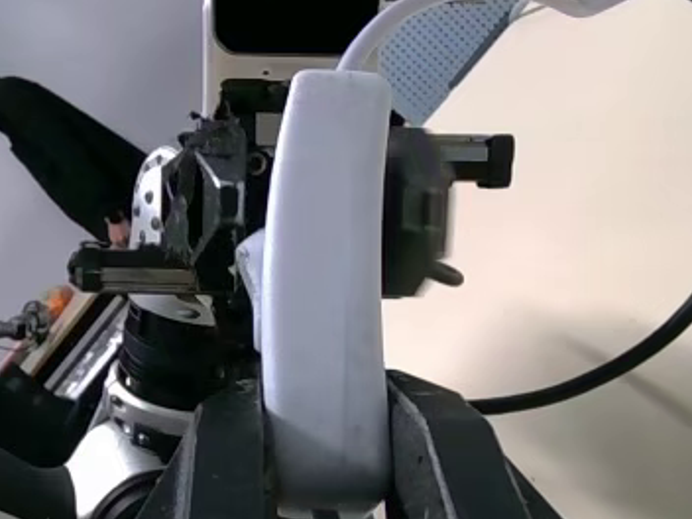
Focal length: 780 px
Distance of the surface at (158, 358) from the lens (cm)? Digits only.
30.2
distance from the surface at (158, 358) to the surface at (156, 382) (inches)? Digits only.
0.4
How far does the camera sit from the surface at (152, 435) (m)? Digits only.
0.304
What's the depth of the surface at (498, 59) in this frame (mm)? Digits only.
685
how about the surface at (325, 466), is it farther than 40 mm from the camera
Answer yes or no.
Yes.
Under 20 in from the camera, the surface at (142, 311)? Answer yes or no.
Yes.
